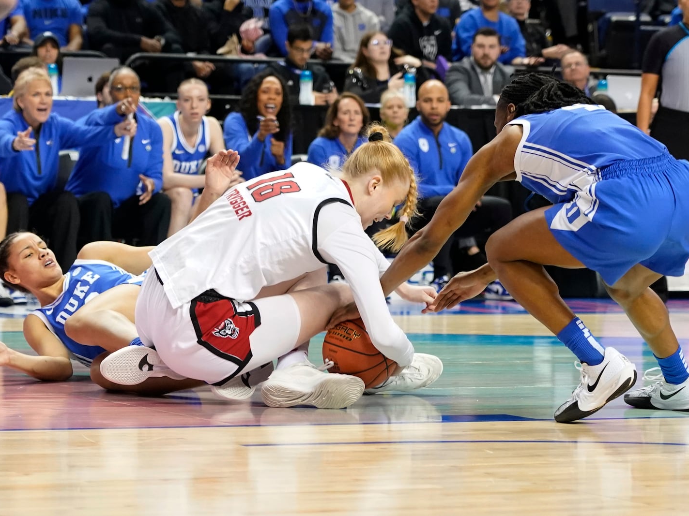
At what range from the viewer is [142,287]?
7420 millimetres

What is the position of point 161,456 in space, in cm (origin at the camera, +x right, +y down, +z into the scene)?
(-47, 51, 523)

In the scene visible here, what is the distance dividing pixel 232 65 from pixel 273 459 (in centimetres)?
1476

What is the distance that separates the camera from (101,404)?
713cm

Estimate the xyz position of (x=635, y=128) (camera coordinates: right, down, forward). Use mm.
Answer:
(972, -431, 6749)

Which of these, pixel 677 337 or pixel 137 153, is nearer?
pixel 677 337

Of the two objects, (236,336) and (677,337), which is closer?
(236,336)

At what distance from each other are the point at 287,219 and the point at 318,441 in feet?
4.07

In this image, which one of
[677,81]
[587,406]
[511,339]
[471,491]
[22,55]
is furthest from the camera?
[22,55]

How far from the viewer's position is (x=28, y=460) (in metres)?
5.10

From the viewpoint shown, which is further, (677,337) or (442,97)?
(442,97)

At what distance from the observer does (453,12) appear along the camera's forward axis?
76.9 feet

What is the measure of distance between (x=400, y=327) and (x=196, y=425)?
6724mm

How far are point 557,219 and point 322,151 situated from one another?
9.72 metres

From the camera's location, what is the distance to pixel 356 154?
7235 mm

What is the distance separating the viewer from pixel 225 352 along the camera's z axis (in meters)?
6.75

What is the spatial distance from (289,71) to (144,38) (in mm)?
1732

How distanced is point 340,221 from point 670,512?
8.88ft

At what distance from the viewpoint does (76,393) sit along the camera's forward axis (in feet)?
25.1

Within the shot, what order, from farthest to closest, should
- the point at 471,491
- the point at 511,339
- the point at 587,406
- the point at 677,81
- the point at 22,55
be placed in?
the point at 22,55, the point at 677,81, the point at 511,339, the point at 587,406, the point at 471,491

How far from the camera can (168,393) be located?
7.78 metres

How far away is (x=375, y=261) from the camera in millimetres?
6684

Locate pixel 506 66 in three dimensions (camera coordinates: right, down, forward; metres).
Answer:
(1.74, -2.07, 21.74)
